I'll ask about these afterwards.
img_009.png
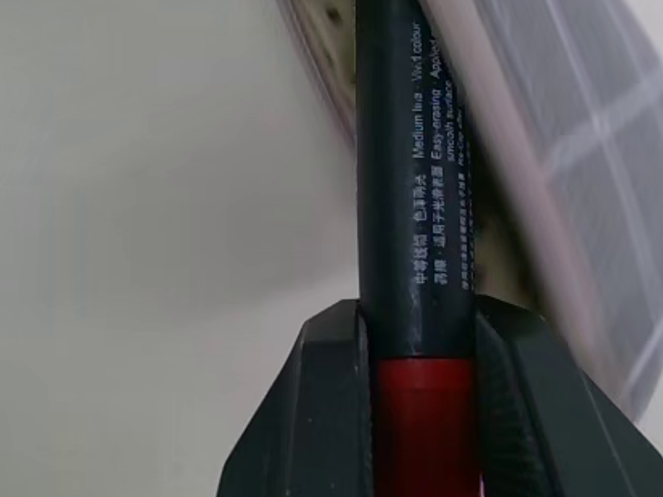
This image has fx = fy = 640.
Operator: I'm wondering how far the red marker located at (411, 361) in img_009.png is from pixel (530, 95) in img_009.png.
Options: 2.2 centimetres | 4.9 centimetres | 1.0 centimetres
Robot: 4.9 centimetres
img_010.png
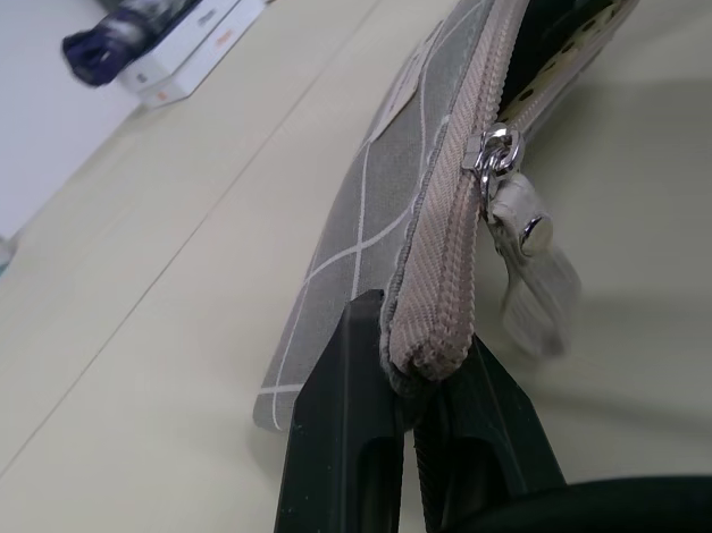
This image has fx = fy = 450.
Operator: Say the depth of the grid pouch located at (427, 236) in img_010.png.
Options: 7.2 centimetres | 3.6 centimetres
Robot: 7.2 centimetres
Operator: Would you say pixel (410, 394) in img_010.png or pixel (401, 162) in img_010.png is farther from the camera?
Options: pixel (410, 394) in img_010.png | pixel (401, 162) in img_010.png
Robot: pixel (401, 162) in img_010.png
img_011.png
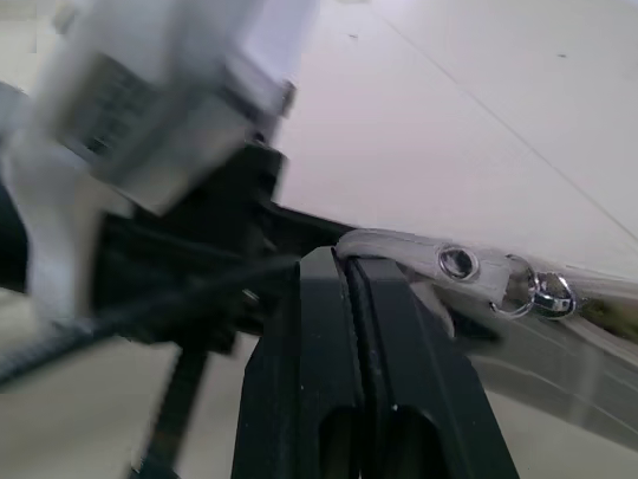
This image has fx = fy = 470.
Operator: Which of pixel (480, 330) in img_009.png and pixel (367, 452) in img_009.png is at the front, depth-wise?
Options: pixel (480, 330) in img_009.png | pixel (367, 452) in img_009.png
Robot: pixel (367, 452) in img_009.png
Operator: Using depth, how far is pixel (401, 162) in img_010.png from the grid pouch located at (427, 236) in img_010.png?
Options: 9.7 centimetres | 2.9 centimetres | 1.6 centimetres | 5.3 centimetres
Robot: 5.3 centimetres
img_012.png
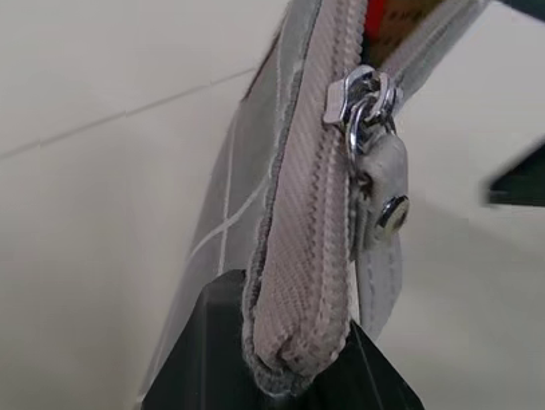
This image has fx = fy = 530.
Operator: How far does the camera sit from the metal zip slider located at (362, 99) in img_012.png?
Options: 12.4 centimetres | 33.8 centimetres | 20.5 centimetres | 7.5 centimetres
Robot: 7.5 centimetres
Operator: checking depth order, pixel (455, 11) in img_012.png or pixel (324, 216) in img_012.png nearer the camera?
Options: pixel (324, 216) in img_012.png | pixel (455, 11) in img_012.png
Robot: pixel (324, 216) in img_012.png
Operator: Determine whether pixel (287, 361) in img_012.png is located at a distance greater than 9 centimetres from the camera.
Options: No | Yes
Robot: No
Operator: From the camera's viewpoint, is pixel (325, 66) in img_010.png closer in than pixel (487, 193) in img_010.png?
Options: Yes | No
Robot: No
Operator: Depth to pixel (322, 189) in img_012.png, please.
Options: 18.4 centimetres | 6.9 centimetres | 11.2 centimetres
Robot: 6.9 centimetres
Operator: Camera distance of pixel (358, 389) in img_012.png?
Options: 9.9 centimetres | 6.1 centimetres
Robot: 6.1 centimetres
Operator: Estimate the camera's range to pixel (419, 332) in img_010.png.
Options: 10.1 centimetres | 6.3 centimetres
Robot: 6.3 centimetres
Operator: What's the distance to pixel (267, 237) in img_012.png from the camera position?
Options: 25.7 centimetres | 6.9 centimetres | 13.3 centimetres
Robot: 6.9 centimetres
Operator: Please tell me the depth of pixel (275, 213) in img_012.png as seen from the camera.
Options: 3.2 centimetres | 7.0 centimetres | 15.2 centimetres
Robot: 7.0 centimetres
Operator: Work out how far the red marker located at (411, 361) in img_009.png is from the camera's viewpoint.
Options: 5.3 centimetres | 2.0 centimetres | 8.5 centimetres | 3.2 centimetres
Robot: 8.5 centimetres
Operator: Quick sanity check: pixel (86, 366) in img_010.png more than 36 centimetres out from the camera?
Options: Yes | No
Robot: No
